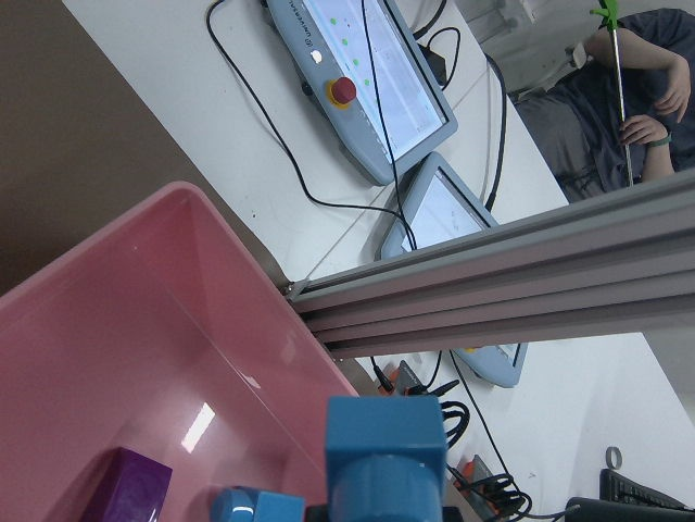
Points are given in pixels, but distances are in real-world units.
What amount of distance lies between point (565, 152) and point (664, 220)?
4.819 ft

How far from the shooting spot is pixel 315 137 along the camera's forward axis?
0.618 meters

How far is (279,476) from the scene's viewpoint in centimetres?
37.9

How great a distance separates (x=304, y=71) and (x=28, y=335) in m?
0.422

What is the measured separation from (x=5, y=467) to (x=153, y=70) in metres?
0.377

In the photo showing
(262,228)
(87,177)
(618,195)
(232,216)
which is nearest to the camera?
(618,195)

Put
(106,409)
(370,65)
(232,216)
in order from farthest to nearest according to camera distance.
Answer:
(370,65) > (232,216) > (106,409)

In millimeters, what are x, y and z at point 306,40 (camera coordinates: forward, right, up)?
(594, -48, 262)

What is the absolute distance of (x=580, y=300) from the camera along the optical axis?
24.4 centimetres

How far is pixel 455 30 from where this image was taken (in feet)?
2.862

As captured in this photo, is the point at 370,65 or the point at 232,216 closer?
the point at 232,216

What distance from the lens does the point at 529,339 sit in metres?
0.279

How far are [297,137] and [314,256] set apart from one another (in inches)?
5.69

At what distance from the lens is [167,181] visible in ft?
1.213

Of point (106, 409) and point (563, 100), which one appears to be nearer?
point (106, 409)

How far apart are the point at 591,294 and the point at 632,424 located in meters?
0.957

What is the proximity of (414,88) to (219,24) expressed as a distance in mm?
281

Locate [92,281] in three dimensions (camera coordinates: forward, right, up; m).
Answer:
(0.320, -0.162, -0.011)

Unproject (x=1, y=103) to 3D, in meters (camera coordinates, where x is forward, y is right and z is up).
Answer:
(0.310, -0.214, 0.099)

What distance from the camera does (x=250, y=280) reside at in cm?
29.3

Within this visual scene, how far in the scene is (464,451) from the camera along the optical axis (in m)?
0.678

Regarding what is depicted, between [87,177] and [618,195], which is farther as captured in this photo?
[87,177]

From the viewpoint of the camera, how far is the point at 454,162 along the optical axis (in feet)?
2.610
